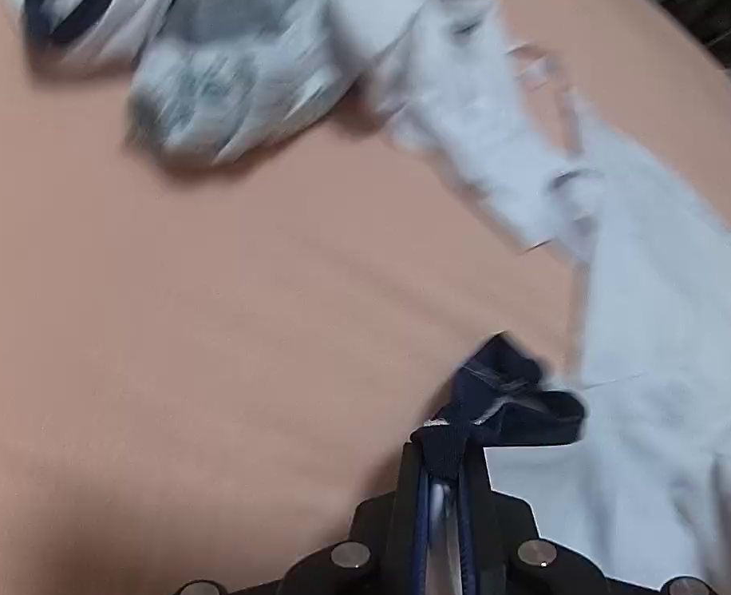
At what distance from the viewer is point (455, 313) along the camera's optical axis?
190 millimetres

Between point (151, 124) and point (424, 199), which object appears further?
point (424, 199)

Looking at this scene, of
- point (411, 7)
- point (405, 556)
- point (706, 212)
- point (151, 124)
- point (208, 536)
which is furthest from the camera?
point (706, 212)

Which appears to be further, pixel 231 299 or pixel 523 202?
pixel 523 202

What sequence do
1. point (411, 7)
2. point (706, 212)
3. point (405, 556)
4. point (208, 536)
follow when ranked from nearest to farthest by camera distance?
point (405, 556), point (208, 536), point (411, 7), point (706, 212)

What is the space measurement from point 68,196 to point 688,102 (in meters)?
0.737

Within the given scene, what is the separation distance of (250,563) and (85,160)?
0.475 ft

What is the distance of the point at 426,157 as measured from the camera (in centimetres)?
22.6

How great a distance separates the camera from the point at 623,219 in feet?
0.910

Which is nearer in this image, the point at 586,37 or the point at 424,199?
the point at 424,199

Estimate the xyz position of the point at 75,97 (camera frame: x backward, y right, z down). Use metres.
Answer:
(-0.162, -0.121, -0.081)

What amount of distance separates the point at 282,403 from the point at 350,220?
0.256 feet

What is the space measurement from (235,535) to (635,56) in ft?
2.225

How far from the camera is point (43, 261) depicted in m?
0.133

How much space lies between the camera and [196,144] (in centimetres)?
15.5

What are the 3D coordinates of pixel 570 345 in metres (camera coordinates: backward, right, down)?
(-0.210, 0.093, 0.021)

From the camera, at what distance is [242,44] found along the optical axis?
0.161m

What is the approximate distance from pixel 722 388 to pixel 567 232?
0.149 metres

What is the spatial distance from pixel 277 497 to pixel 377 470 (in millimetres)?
34

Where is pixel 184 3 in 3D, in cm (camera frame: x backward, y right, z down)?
(-16.8, -7.9, -12.1)

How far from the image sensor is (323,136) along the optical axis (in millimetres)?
205

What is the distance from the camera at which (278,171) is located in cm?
18.7

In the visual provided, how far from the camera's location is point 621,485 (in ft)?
0.592
